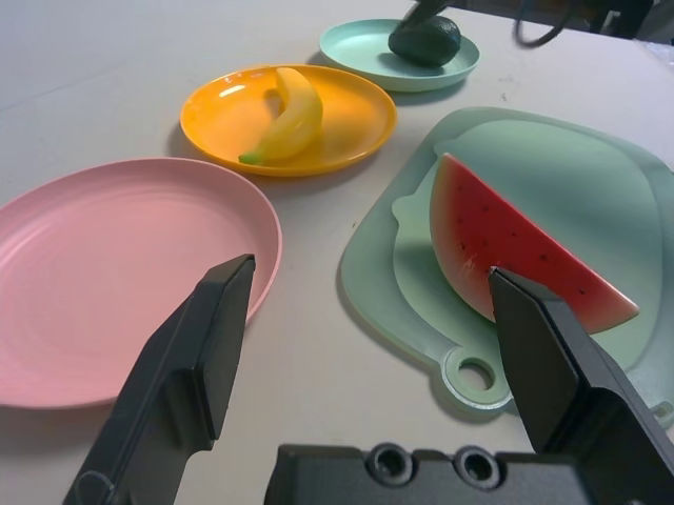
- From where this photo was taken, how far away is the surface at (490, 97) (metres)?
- 0.473 metres.
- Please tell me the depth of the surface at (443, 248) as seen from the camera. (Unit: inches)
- 10.4 inches.
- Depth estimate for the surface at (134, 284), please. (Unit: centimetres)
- 27.1 centimetres.
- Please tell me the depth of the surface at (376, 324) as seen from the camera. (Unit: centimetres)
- 26.0 centimetres.
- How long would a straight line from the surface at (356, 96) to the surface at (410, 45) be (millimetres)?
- 120 millimetres.
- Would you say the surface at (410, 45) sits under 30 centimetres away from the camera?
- No.
